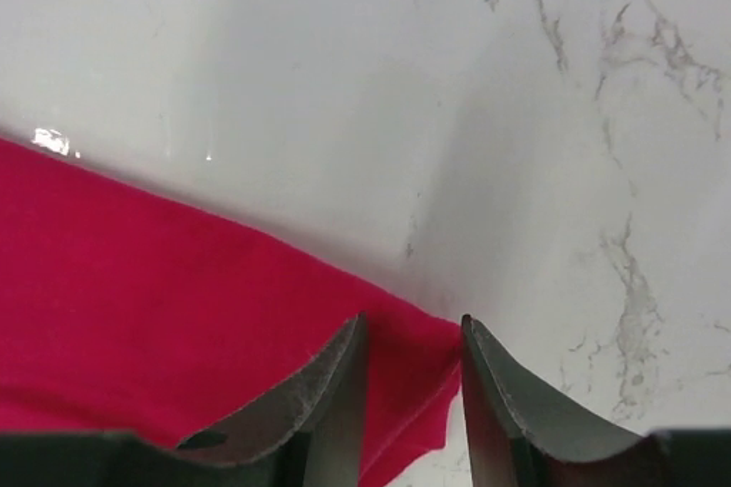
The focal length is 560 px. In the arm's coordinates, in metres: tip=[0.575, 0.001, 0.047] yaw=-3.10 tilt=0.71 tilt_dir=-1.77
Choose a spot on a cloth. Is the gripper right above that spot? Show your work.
Cloth: pixel (130, 311)
Where the gripper would land: (400, 314)
Gap right in the image ≈ -0.078 m
Gap up in the image ≈ 0.004 m
Image right, in the arm's axes = (cos(yaw), sin(yaw)) = (cos(-3.10), sin(-3.10)) = (-0.999, -0.042)
Image up, in the arm's axes = (-sin(yaw), cos(yaw)) = (0.042, -0.999)
Move = gap right · image right + gap up · image up = -0.078 · (-0.999, -0.042) + 0.004 · (0.042, -0.999) = (0.078, -0.001) m
Goal = tip + move = (0.575, 0.001) + (0.078, -0.001) = (0.653, 0.000) m
Length of the move = √(0.078² + (-0.001)²) = 0.078 m
Lined up (within 0.02 m)? 0.078 ≥ 0.02, so no
